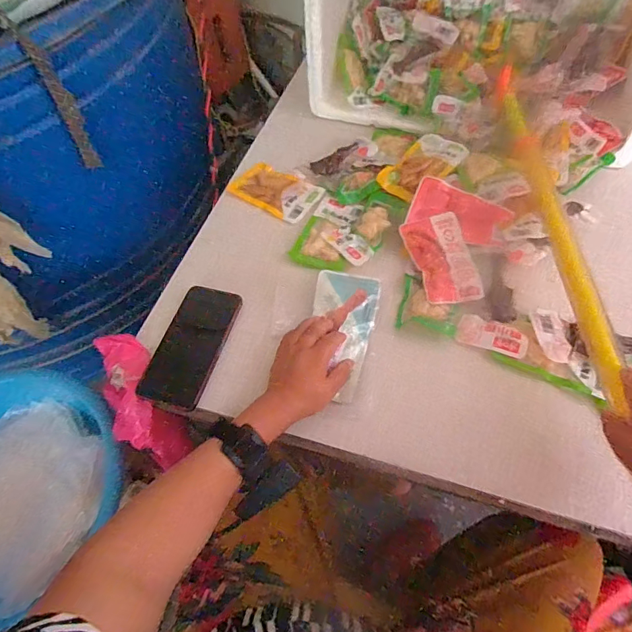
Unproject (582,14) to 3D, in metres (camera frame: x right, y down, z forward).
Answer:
(0.449, -0.509, 0.726)

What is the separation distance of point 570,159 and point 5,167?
83.2cm

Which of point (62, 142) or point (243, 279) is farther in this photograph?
point (62, 142)

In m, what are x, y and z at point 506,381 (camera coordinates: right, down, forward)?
(0.225, 0.078, 0.510)

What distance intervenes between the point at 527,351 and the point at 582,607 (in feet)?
0.911

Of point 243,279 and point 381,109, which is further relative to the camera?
point 381,109

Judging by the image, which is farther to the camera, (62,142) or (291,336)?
(62,142)

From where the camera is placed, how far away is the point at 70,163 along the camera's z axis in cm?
68.6

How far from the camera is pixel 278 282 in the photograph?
1.901 ft

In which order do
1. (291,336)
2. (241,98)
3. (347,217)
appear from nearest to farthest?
1. (291,336)
2. (347,217)
3. (241,98)

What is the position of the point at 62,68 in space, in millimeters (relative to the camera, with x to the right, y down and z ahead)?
(-352, -343, 598)

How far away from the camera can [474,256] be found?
0.570 meters

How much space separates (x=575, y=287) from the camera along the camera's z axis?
0.472 m

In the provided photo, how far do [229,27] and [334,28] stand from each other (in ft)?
1.608

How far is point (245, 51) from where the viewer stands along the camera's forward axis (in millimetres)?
1092

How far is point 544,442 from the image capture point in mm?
472

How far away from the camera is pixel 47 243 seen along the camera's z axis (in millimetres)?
726

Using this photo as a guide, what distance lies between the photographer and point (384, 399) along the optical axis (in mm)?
501

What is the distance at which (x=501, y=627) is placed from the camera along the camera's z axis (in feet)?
1.506

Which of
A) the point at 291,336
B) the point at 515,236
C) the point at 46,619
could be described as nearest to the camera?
the point at 46,619

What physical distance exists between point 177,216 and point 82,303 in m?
0.270

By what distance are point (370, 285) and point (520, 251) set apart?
0.206 metres

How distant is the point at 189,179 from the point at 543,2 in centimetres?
73.7
